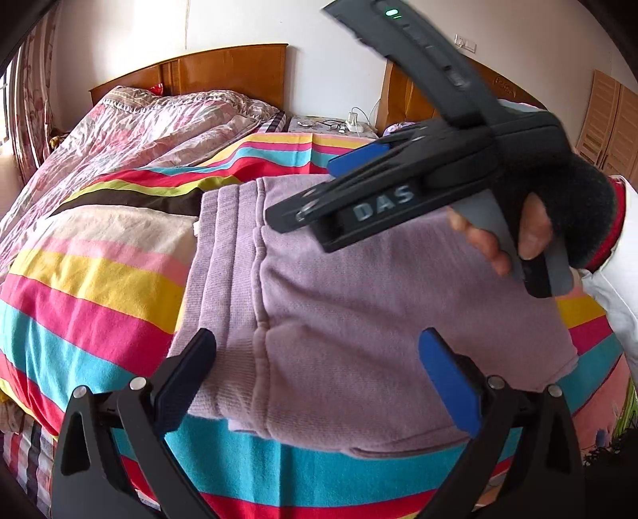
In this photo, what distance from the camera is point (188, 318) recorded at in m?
0.13

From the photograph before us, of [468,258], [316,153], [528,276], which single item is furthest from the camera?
[316,153]

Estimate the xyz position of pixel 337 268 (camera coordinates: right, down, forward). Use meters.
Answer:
(0.012, 0.003, 0.148)

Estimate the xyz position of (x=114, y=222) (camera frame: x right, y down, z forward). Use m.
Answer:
(-0.236, -0.048, 0.210)

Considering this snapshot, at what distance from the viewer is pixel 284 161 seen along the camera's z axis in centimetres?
36.7

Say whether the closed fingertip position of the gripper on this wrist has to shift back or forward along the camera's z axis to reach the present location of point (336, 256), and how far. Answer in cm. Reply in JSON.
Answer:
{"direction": "forward", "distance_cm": 2.1}

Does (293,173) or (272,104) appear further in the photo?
(272,104)

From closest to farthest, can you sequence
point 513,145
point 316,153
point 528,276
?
point 513,145 → point 528,276 → point 316,153

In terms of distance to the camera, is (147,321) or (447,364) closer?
(447,364)

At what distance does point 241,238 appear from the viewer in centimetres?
16.6

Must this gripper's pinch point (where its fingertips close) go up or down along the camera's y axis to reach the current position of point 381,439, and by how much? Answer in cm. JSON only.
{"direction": "down", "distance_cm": 4.2}

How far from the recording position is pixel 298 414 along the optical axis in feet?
0.30

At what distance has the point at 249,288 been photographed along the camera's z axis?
0.14 m

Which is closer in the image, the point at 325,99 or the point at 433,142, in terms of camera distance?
the point at 433,142

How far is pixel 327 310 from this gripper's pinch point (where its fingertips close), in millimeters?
11

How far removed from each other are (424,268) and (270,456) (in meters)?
0.16

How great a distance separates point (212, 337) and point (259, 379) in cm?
2.9

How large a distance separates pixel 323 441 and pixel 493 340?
12.8 cm

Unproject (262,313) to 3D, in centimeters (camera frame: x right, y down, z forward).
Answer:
(-2.9, 2.6, 12.6)

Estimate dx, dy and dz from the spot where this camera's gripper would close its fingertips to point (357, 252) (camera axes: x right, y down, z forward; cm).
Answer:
(2.5, -4.1, 2.3)

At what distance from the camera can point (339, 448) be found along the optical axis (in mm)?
85

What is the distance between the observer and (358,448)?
3.35 inches

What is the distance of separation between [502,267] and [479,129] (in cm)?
9.0

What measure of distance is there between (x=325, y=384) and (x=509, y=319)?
147mm

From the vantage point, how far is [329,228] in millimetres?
96

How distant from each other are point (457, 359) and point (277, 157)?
382 mm

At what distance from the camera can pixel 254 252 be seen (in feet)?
0.51
